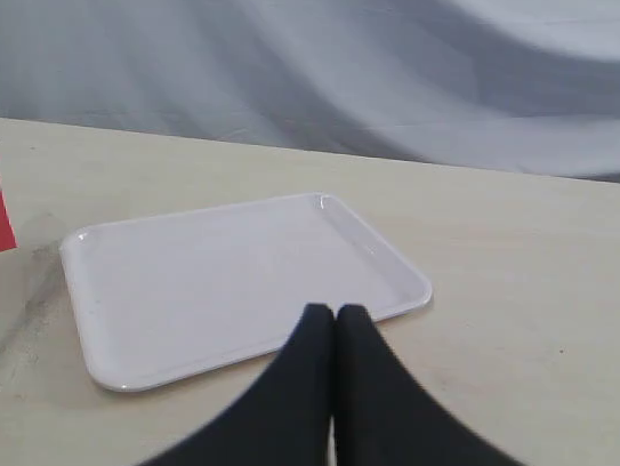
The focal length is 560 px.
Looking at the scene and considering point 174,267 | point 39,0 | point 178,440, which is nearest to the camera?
point 178,440

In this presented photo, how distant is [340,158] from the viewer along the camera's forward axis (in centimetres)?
71.1

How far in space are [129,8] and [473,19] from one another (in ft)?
2.373

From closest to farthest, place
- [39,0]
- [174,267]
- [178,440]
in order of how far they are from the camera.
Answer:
[178,440] → [174,267] → [39,0]

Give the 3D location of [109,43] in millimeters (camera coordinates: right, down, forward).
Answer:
(-434, -409, 1216)

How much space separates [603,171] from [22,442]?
1.383 m

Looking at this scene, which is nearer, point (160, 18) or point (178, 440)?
point (178, 440)

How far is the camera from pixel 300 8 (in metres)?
1.167

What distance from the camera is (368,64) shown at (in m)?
1.228

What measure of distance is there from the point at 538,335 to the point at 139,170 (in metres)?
0.439

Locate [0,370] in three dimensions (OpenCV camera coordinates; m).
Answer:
(-0.195, 0.086, 0.367)

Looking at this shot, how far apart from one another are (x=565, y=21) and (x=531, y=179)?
2.137 ft

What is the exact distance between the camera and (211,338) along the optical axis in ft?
1.335

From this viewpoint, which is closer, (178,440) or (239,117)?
(178,440)

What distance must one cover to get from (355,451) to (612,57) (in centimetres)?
137.0

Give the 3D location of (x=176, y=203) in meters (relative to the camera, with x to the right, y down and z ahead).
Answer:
(-0.135, -0.030, 0.572)

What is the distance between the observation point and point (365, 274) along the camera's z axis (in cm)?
49.0

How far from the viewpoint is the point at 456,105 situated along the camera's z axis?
1.279 meters

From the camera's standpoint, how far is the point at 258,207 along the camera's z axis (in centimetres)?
57.4

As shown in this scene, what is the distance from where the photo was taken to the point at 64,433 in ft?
1.090

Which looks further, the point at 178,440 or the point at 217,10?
the point at 217,10

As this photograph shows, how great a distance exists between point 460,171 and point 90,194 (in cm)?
43.5

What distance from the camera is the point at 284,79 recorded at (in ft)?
4.105
